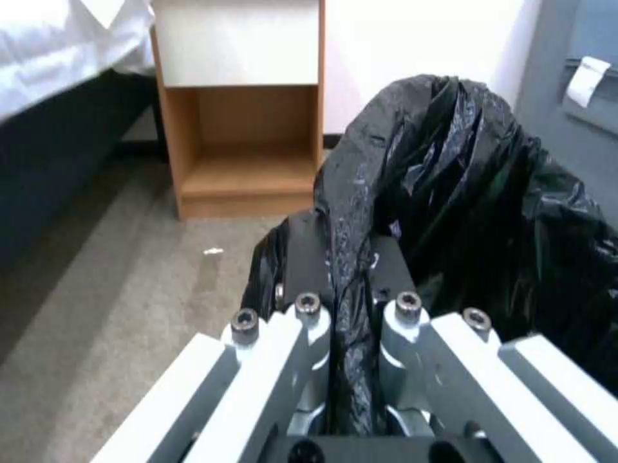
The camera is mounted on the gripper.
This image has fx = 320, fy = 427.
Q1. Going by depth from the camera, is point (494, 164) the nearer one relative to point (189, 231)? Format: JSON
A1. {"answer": true}

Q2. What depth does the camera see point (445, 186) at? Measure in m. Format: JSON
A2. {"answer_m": 0.161}

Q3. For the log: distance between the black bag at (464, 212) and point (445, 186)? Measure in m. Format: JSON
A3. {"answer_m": 0.021}

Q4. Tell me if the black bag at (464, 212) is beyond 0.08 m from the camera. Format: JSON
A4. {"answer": true}

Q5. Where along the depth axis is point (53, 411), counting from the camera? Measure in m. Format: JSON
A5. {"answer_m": 0.494}

